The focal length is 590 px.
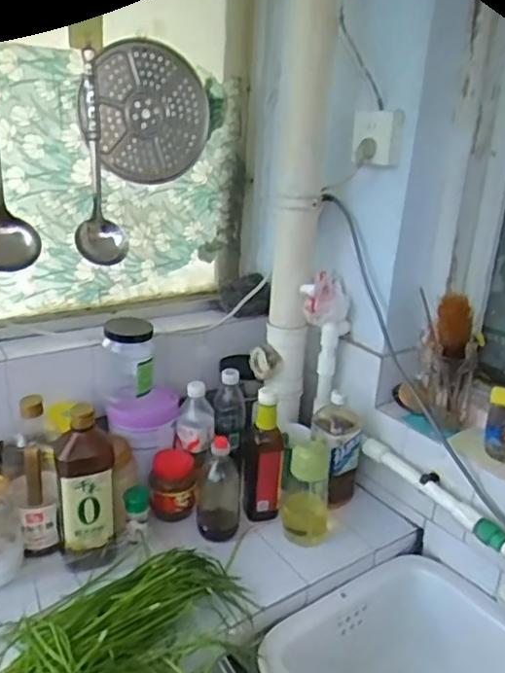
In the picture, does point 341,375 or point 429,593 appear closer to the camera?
point 429,593

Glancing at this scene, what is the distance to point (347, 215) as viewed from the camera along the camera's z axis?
1.08 meters

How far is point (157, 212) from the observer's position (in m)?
1.19

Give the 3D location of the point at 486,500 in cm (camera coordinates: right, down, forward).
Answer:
(37.2, 26.0, 94.0)

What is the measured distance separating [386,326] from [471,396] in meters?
0.20

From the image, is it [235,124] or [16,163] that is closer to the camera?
[16,163]

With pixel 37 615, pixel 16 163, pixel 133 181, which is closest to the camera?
pixel 37 615

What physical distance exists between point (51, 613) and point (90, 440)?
23.9 centimetres

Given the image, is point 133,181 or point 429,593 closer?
point 429,593

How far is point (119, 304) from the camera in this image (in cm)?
119.8

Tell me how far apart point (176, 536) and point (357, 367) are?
18.03 inches

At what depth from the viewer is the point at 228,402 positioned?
3.762ft

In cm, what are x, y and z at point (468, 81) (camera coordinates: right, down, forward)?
(36.0, -42.6, 97.8)

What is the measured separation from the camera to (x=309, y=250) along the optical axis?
1063 millimetres

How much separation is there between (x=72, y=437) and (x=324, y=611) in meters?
0.60

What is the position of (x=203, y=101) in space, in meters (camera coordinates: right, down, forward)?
(-0.094, -0.453, 1.134)

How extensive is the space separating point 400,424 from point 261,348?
0.29 meters

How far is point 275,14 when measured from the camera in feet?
3.77

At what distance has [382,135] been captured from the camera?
1.00m

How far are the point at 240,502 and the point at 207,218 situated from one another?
1.952 feet

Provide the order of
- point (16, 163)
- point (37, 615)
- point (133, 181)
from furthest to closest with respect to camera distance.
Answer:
point (133, 181)
point (16, 163)
point (37, 615)

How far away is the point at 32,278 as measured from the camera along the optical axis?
1.08m

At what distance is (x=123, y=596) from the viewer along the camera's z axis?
0.83 m
